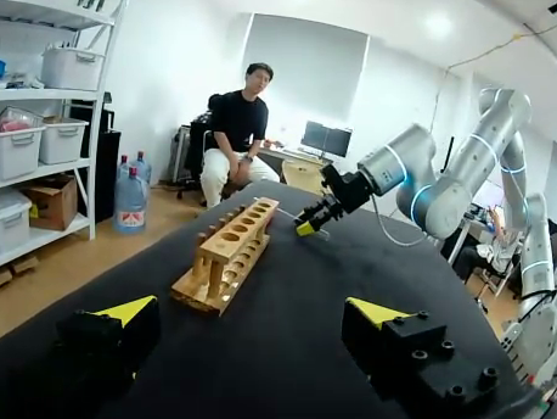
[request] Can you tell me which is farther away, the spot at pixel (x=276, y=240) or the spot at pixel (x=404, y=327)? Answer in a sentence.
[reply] Of the spot at pixel (x=276, y=240) and the spot at pixel (x=404, y=327), the more remote from the camera is the spot at pixel (x=276, y=240).
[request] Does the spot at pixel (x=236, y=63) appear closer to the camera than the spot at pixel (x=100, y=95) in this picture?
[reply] no
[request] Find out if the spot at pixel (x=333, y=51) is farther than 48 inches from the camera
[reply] yes
